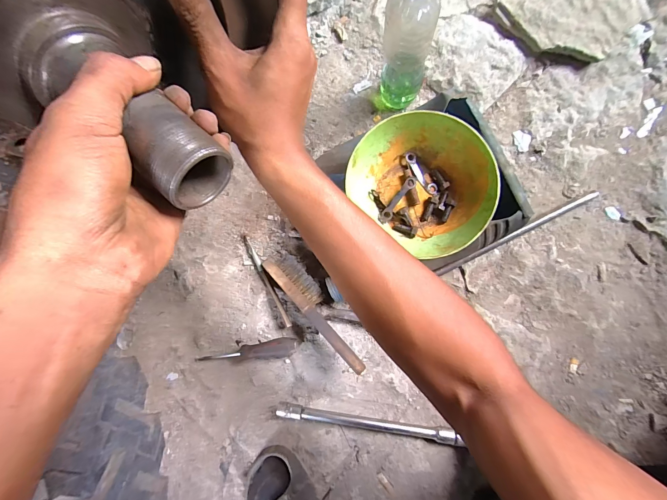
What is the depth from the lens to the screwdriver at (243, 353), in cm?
54.1
